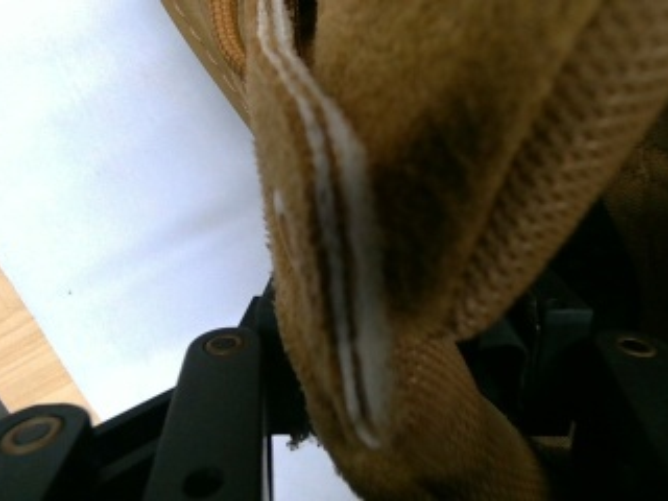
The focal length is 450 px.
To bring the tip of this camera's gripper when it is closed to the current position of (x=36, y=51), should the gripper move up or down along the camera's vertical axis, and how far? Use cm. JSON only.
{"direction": "up", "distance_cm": 8.2}

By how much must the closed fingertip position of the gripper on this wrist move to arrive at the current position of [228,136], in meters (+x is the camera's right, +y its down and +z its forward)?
(-0.058, -0.052, 0.067)

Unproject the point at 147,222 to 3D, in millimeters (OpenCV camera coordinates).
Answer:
(-74, -11, 185)

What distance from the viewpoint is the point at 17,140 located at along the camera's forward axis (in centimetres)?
18.1

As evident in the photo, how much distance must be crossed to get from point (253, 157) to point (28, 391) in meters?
0.152

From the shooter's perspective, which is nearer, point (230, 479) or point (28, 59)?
point (230, 479)

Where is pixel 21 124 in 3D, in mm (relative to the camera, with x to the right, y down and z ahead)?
(-119, -48, 180)

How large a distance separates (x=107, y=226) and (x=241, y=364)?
0.469ft

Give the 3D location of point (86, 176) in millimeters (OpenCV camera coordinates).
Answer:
(-96, -29, 183)

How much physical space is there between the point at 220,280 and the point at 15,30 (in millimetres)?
118

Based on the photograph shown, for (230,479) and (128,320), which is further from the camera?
(128,320)

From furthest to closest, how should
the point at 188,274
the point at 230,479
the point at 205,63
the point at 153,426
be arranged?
the point at 188,274 → the point at 205,63 → the point at 153,426 → the point at 230,479

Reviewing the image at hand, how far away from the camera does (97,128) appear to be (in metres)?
0.180

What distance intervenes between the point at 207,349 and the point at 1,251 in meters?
0.162

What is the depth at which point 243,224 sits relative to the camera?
0.184 metres

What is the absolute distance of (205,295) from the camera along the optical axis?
18.9 cm

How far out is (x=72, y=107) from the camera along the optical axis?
0.179 metres

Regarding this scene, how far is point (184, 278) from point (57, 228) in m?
0.053

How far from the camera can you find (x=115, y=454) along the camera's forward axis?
6.4cm

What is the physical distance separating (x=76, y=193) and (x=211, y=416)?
0.522 ft

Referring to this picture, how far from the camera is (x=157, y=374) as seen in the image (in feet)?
0.642

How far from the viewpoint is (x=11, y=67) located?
177 millimetres

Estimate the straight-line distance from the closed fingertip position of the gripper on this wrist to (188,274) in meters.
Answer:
0.107

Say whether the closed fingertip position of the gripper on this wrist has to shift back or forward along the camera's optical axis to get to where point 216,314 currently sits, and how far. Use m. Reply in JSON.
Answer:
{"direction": "forward", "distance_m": 0.077}

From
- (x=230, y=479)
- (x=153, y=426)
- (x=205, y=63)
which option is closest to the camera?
(x=230, y=479)

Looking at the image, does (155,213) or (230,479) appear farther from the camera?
(155,213)

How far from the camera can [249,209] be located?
18.4cm
